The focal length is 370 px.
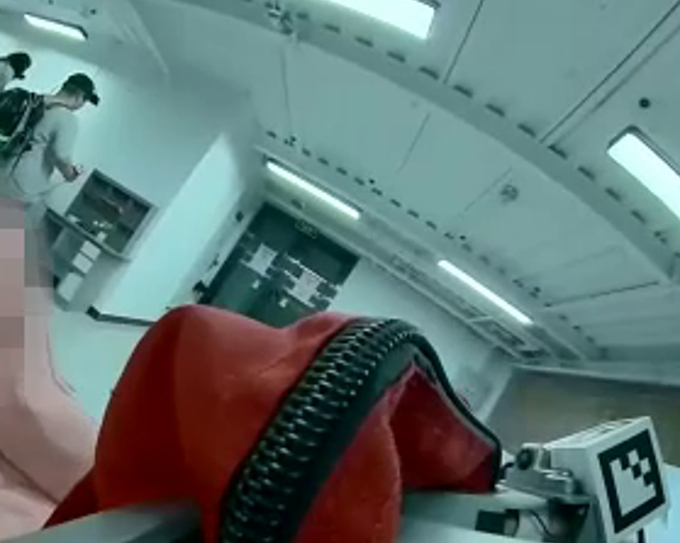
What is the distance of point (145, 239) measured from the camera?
327.3 cm

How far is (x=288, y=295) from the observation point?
17.631 feet

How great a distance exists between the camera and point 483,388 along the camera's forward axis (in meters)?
5.549

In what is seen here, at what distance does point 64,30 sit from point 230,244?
3633 millimetres

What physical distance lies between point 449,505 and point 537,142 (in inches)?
106.48

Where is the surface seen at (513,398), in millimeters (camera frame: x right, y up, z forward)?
(2643, -1810, 5327)

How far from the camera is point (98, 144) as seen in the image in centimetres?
338.8

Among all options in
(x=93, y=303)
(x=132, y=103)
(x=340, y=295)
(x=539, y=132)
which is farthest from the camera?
(x=340, y=295)

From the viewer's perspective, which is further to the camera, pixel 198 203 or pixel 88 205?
pixel 198 203

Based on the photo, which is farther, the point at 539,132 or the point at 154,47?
the point at 154,47

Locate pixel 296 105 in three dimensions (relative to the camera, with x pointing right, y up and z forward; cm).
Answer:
(-38.6, 167.9, 360.7)

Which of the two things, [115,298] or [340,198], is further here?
[340,198]

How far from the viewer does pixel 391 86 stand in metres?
2.460

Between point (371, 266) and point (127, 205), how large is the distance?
138.52 inches

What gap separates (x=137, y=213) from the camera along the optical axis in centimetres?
328.6

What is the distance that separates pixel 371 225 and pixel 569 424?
3463 mm

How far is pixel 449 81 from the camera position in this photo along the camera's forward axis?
2.396 metres

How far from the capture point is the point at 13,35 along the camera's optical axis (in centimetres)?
345.9

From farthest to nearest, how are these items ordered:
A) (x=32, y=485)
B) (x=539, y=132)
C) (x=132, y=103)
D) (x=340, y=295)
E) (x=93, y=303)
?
(x=340, y=295) > (x=132, y=103) > (x=93, y=303) > (x=539, y=132) > (x=32, y=485)

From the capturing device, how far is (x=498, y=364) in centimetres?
563.7

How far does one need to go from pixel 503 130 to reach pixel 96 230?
3605 millimetres

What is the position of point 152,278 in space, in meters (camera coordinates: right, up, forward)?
(-2.105, -0.054, 3.803)

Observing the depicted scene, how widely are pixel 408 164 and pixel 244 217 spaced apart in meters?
2.761
